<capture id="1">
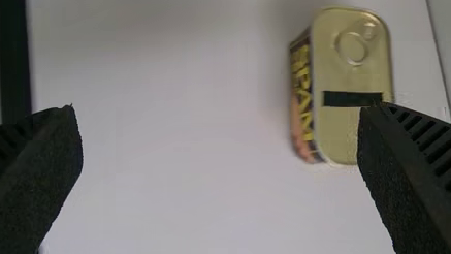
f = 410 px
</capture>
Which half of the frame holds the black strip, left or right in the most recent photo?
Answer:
Right.
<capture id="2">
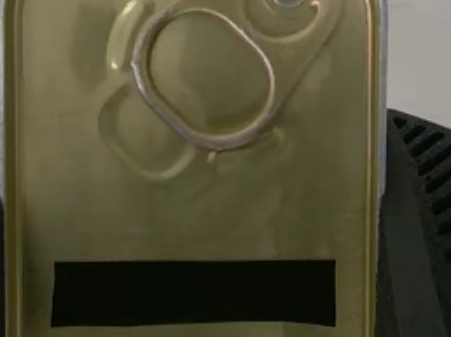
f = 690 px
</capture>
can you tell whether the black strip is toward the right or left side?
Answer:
Left.
